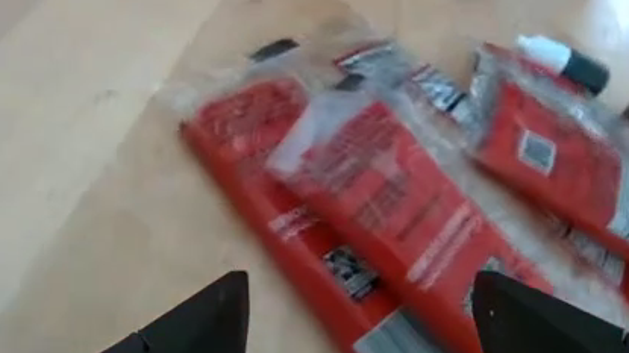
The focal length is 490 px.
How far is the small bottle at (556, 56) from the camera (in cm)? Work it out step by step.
Physical size: about 4.9 cm
Opposite edges: (520, 36), (606, 84)
Apparent size = sqrt((606 - 520)^2 + (84 - 36)^2) = 98 px
Depth = focal length * physical size / apparent size = 490 * 4.9 / 98 = 24.5 cm
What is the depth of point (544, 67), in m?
0.236
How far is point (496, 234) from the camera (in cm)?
15.5
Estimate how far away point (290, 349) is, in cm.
13.9
